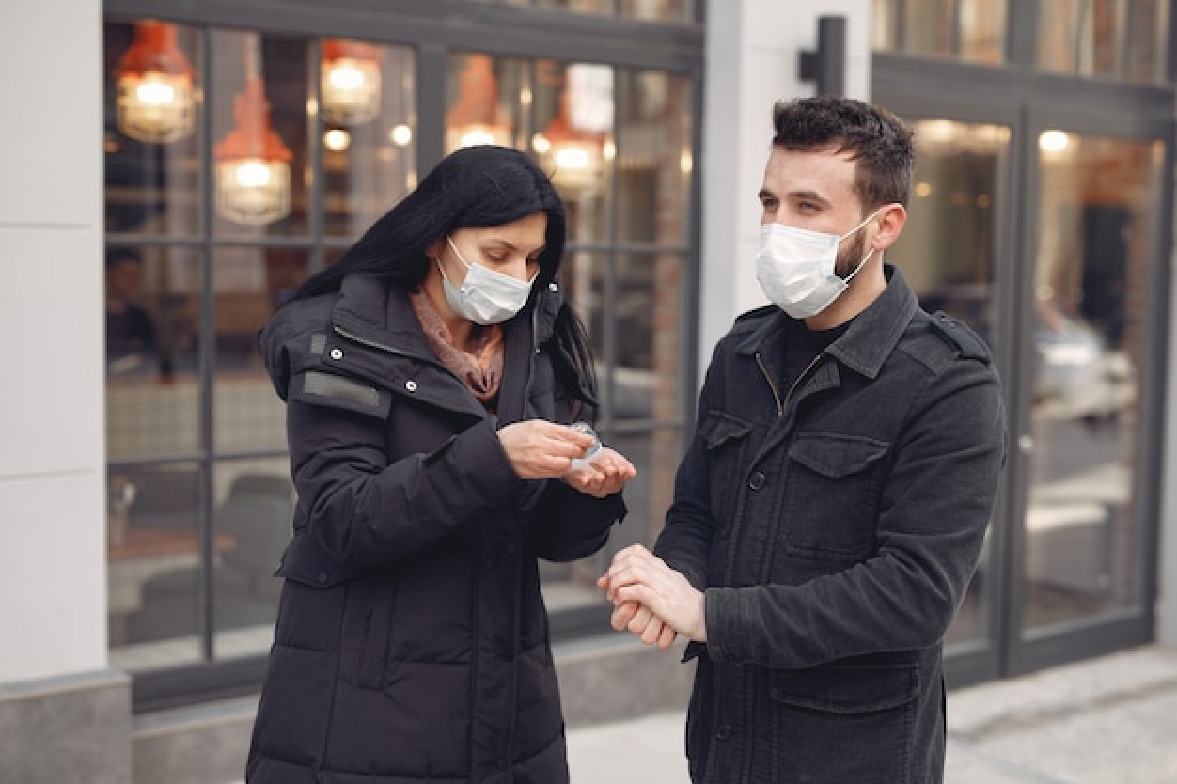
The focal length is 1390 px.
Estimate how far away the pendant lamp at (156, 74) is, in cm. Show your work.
Edges: (152, 20), (155, 143)
True span ≈ 38.5 cm
Apparent span = √((155 − 152)² + (143 − 20)²) = 123 px
Distance = focal length × true span ÷ apparent span = 1390 × 38.5 ÷ 123 = 435.1 cm
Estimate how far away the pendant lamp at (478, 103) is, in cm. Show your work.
Edges: (478, 54), (478, 144)
True span ≈ 31.9 cm
Apparent span = 144 − 54 = 90 px
Distance = focal length × true span ÷ apparent span = 1390 × 31.9 ÷ 90 = 492.7 cm
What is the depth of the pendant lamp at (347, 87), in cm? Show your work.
Edges: (349, 41), (349, 126)
True span ≈ 28.3 cm
Apparent span = 126 − 41 = 85 px
Distance = focal length × true span ÷ apparent span = 1390 × 28.3 ÷ 85 = 462.8 cm
